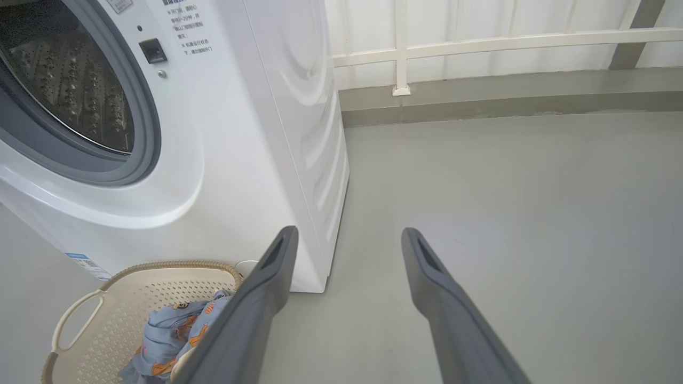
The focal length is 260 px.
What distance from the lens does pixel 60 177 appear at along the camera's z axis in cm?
40.9

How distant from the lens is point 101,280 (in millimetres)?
615

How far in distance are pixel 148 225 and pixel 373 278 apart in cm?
40.9

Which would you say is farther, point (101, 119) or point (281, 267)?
point (101, 119)

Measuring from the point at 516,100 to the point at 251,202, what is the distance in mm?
976

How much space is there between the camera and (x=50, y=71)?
416 millimetres

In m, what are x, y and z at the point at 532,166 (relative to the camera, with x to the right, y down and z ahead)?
(0.523, -0.067, 0.718)

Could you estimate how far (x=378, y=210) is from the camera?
678 mm

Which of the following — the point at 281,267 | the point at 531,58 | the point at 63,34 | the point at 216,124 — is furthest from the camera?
the point at 531,58

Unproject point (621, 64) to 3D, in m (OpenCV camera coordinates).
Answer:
(1.038, -0.471, 0.925)

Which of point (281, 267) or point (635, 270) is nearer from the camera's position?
point (281, 267)

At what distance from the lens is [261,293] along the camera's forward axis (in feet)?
0.25

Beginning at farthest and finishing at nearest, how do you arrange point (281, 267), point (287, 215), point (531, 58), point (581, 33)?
point (531, 58), point (581, 33), point (287, 215), point (281, 267)

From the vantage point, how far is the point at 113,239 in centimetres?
47.2

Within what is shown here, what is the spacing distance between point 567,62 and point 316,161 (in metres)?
1.15

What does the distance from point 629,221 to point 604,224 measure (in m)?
0.05

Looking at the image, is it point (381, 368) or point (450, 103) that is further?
point (450, 103)

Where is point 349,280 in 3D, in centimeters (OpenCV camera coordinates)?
(1.7, 17.9, 53.3)

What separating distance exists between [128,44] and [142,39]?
0.02 m

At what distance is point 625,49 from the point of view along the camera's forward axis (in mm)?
890

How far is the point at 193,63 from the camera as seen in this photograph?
0.807ft

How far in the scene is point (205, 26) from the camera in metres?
0.23

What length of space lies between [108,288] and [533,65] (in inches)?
57.67
